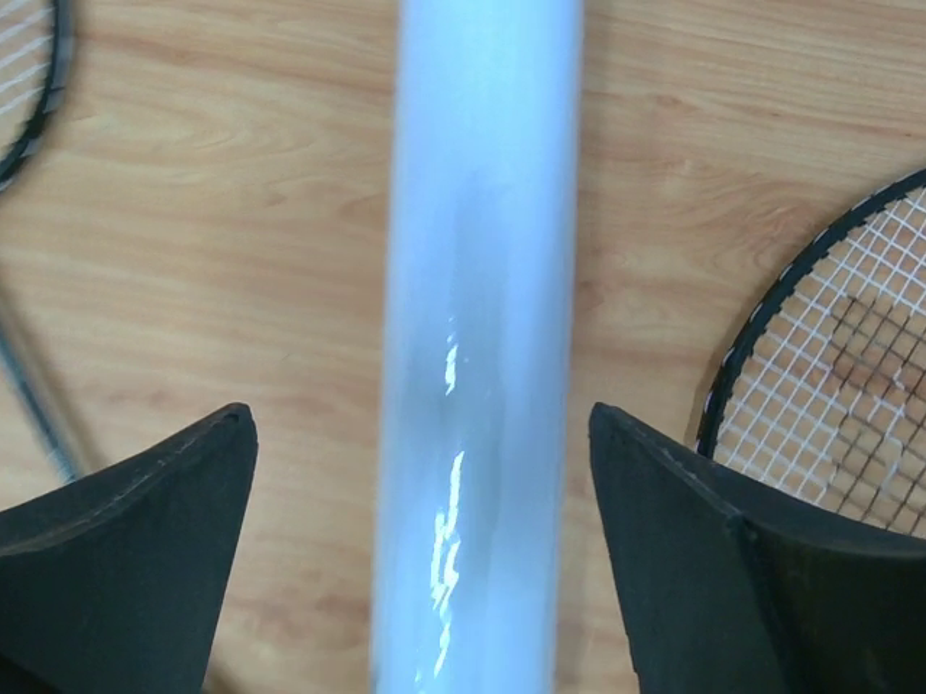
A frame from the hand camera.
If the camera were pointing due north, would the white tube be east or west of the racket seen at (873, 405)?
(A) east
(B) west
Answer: (B) west
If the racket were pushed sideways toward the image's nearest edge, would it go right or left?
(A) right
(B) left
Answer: (A) right
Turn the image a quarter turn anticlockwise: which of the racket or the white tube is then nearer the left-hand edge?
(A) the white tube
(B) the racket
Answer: (A) the white tube
